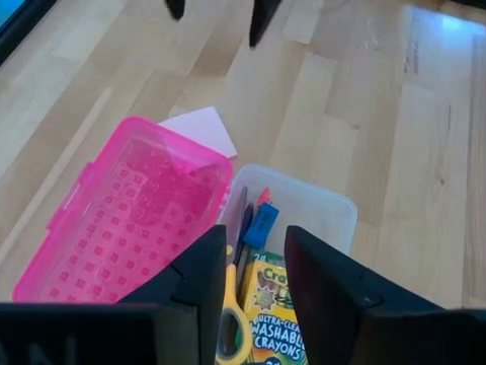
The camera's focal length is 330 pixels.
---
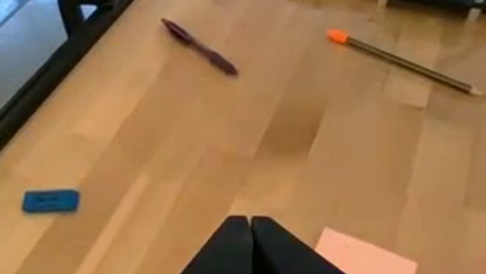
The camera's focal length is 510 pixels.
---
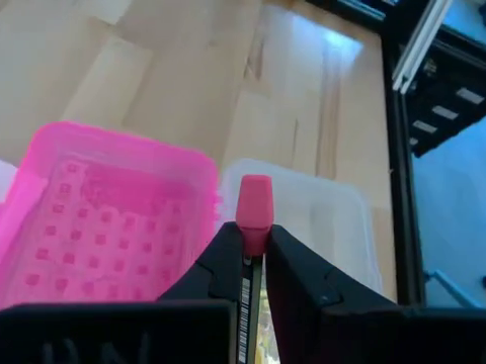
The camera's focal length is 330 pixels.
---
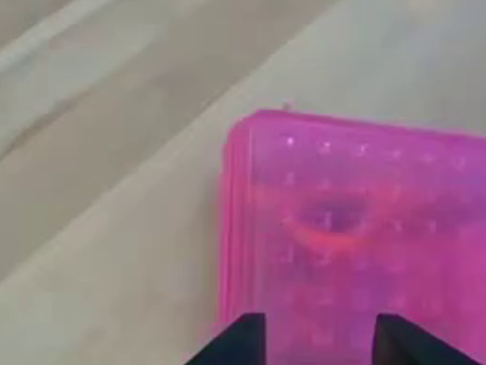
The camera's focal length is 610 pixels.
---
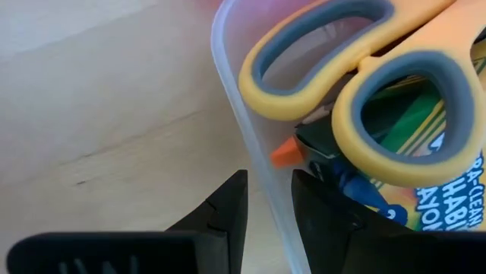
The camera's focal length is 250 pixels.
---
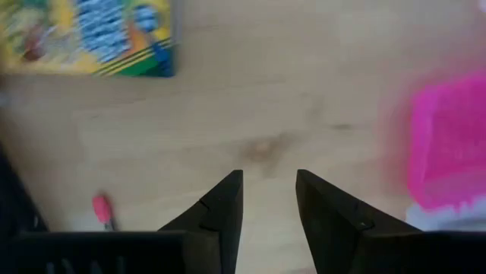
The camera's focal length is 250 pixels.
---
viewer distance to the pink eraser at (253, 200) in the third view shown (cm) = 10
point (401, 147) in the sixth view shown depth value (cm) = 25
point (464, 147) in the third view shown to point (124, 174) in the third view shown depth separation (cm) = 162
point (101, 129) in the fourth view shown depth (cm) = 32
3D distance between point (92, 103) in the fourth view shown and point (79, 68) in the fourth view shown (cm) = 2
